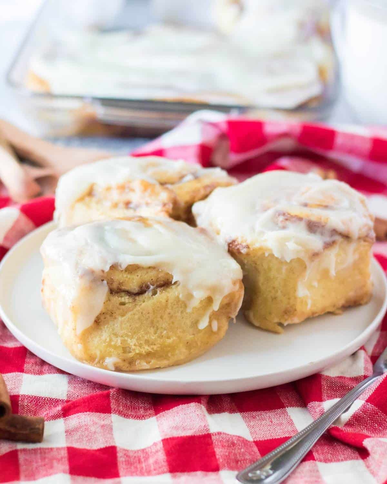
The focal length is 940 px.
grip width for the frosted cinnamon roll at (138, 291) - 85 mm
